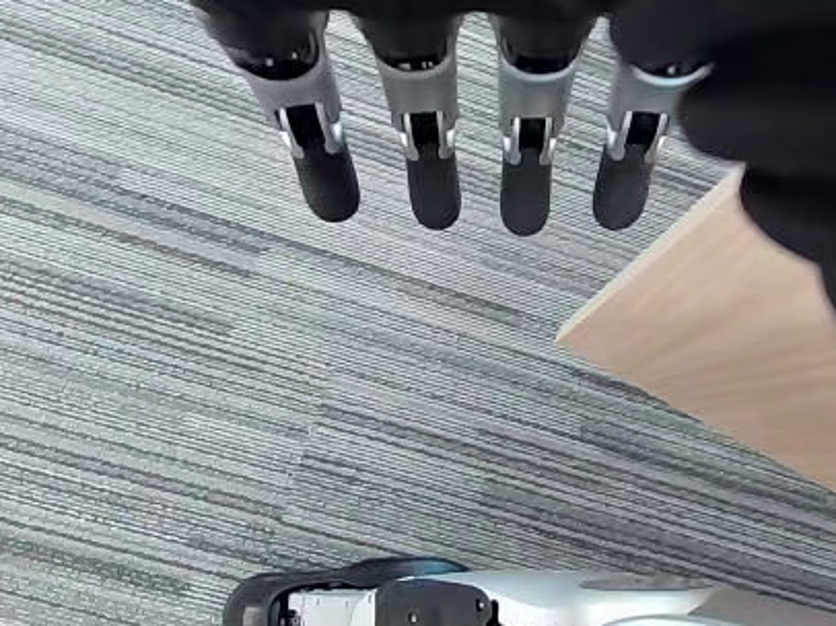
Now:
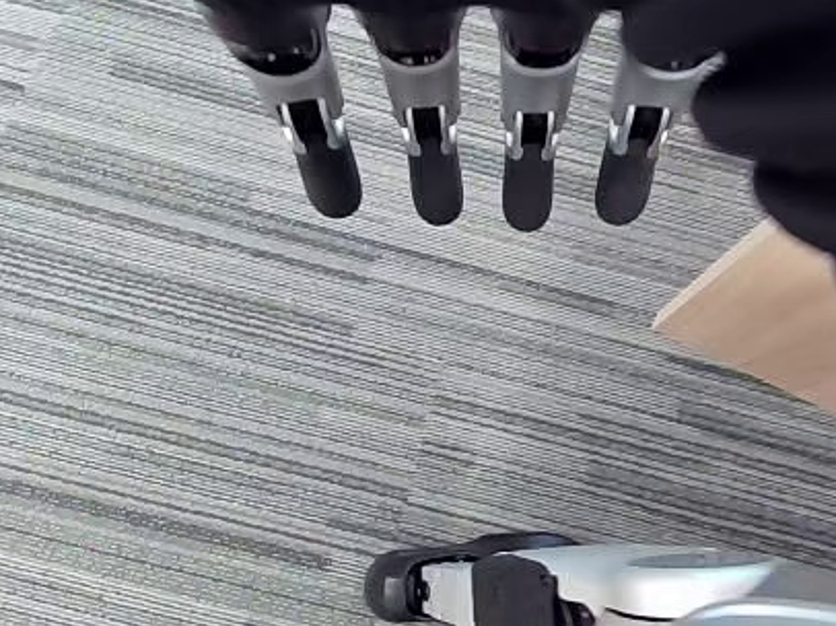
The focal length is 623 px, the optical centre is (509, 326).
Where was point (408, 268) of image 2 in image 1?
[298, 264]
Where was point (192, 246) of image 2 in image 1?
[48, 226]
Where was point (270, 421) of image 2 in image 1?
[128, 427]
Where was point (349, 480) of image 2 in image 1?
[215, 496]
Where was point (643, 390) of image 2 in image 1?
[545, 405]
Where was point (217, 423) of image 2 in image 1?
[65, 428]
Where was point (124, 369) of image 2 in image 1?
out of view
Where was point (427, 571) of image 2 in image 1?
[296, 599]
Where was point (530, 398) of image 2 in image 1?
[424, 410]
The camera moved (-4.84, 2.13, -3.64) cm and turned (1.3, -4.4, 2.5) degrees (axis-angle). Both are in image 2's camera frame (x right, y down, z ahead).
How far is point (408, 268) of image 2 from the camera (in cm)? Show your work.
Match in image 1: (298, 264)
Lens distortion: small
Corrected for the turn = (298, 264) rotated by (-1.3, 4.4, -2.5) degrees = (348, 287)
Shift in x = 348 - 408 = -60 px
Pixels from centre = 348 - 509 = -161 px
Depth = (focal length × move right - pixels from centre × move ahead) / shift = (623 × (-4.84) - (-161) × (-3.64)) / (-60) = (-3015.32 - 586.04) / (-60) = -3601.36 / (-60) = 60.0 cm
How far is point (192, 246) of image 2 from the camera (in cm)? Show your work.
Match in image 1: (48, 226)
Lens distortion: small
Corrected for the turn = (48, 226) rotated by (-1.3, 4.4, -2.5) degrees = (116, 263)
Shift in x = 116 - 192 = -76 px
Pixels from centre = 116 - 509 = -393 px
Depth = (focal length × move right - pixels from centre × move ahead) / shift = (623 × (-4.84) - (-393) × (-3.64)) / (-76) = (-3015.32 - 1430.52) / (-76) = -4445.84 / (-76) = 58.5 cm
